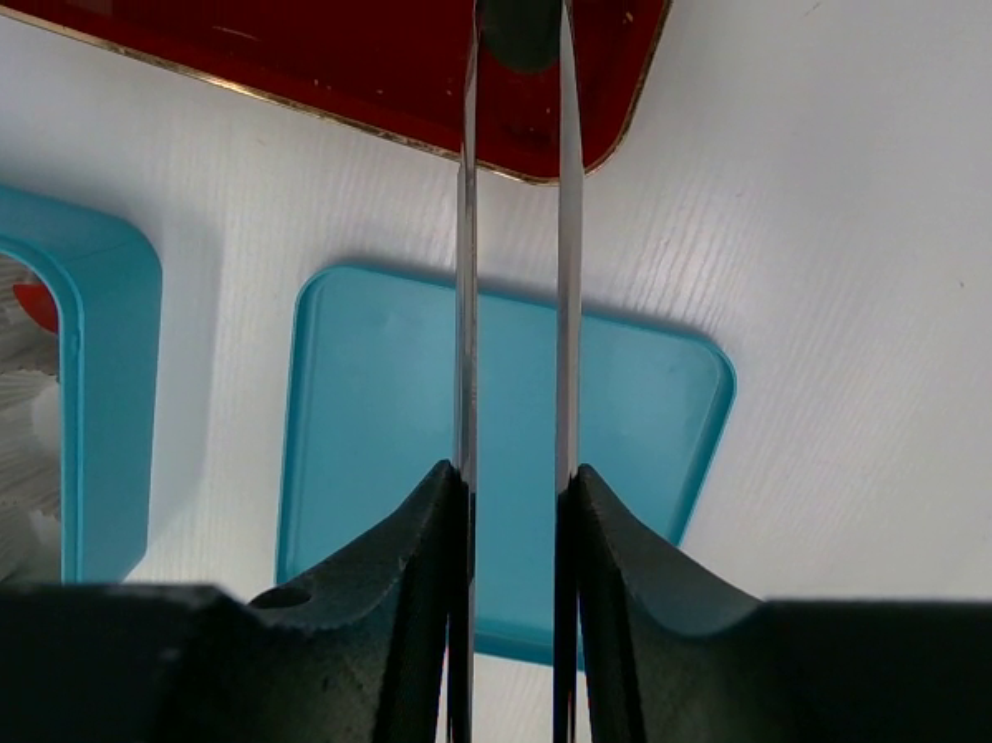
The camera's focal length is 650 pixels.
Prompt: Am I, at my fingertips, closer than 85 millimeters to the red tray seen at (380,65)?
Response: no

